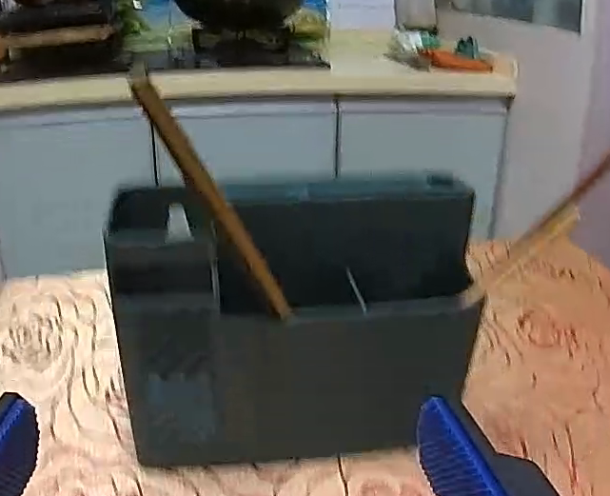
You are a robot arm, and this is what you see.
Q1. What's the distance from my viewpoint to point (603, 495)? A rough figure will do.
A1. About 327 millimeters.

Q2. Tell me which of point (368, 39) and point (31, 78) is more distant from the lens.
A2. Point (368, 39) is deeper.

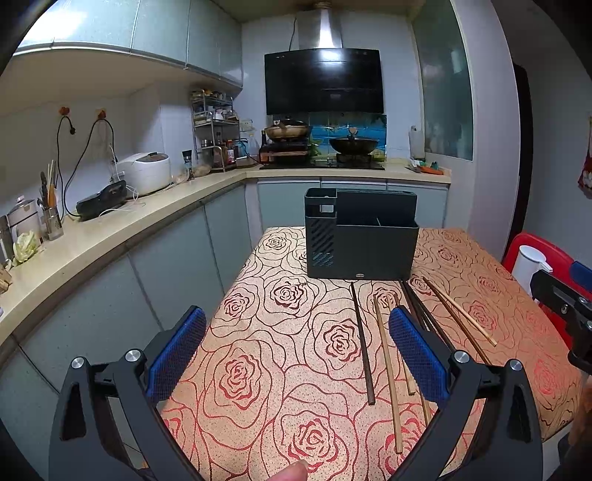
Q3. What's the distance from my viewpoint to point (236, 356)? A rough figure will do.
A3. About 281 millimeters.

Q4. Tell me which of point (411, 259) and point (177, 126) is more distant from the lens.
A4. Point (177, 126) is deeper.

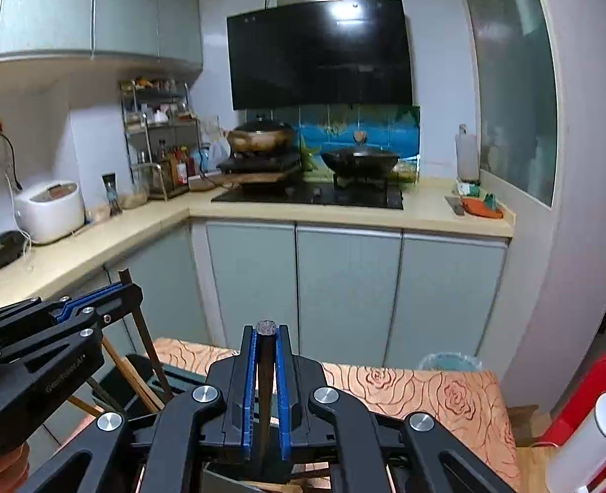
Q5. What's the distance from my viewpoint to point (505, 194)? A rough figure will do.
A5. About 915 millimeters.

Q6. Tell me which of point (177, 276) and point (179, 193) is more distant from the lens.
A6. Point (179, 193) is deeper.

